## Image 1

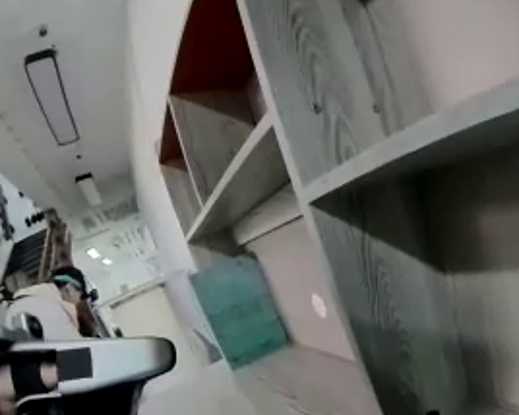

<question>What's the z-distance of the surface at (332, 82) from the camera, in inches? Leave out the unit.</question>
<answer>9.9</answer>
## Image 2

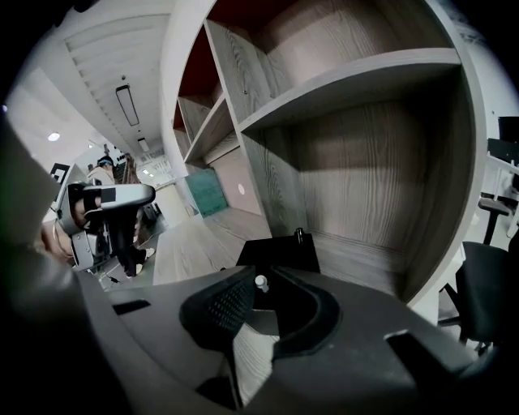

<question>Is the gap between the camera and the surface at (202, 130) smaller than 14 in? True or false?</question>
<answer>True</answer>
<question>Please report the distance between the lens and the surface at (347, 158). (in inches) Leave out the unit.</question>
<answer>7.3</answer>
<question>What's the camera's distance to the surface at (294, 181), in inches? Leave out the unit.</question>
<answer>10.4</answer>
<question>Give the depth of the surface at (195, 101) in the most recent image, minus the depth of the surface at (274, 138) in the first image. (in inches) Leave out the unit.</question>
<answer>2.8</answer>
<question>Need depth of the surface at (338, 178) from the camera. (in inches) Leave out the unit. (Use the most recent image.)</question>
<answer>8.4</answer>
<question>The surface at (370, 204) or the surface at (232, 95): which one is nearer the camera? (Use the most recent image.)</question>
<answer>surface at (232, 95)</answer>
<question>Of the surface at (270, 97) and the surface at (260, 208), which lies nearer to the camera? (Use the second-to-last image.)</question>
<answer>surface at (270, 97)</answer>
